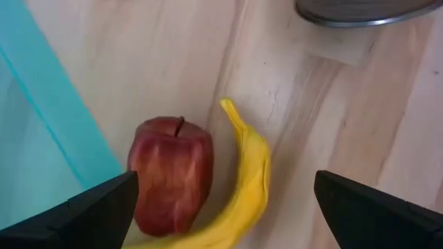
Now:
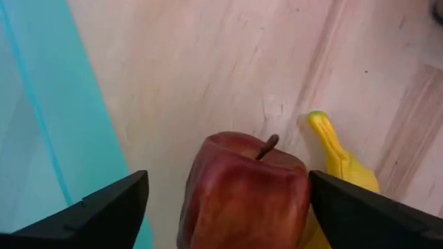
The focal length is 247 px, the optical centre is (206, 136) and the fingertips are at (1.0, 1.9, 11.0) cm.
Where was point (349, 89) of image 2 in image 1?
[253, 77]
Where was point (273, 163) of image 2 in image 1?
[181, 136]
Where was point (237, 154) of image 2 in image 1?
[159, 132]
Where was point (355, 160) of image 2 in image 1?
[252, 130]
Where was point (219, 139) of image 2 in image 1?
[151, 123]
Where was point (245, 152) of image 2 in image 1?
[167, 130]
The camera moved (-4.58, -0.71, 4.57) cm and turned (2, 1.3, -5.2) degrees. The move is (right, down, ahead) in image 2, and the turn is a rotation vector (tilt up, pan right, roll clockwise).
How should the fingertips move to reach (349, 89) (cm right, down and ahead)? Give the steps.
In image 1: (253, 77)
Lens distortion: small
Corrected for the turn = (253, 77) rotated by (-2, -1.3, 5.2) degrees = (252, 90)
Shift in x = 252 - 349 = -97 px
Pixels from centre = 252 - 206 = 46 px
Depth = (focal length * move right - pixels from centre * move ahead) / shift = (247 * (-4.58) - 46 * 4.57) / (-97) = (-1131.26 - 210.22) / (-97) = -1341.48 / (-97) = 13.8 cm
Right of the camera = (x - centre x) * depth / focal length = (349 - 206) * 13.8 / 247 = 8.0 cm
Down from the camera = (y - centre y) * depth / focal length = (89 - 136) * 13.8 / 247 = -2.6 cm
Offset = (right, down, depth) - fingertips = (8.0, -2.6, 13.8) - (1.0, 1.9, 11.0) = (7.0, -4.5, 2.8) cm
Between the fingers? no
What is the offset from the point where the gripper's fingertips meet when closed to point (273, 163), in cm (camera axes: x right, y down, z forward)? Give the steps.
In image 1: (181, 136)
Lens distortion: small
Corrected for the turn = (181, 136) rotated by (-2, -1.3, 5.2) degrees = (175, 142)
Shift in x = 175 - 273 = -98 px
Pixels from centre = 175 - 206 = -31 px
Depth = (focal length * move right - pixels from centre * move ahead) / shift = (247 * (-4.58) - (-31) * 4.57) / (-98) = (-1131.26 - (-141.67)) / (-98) = -989.59 / (-98) = 10.1 cm
Right of the camera = (x - centre x) * depth / focal length = (273 - 206) * 10.1 / 247 = 2.7 cm
Down from the camera = (y - centre y) * depth / focal length = (163 - 136) * 10.1 / 247 = 1.1 cm
Offset = (right, down, depth) - fingertips = (2.7, 1.1, 10.1) - (1.0, 1.9, 11.0) = (1.7, -0.8, -0.9) cm
Between the fingers? maybe
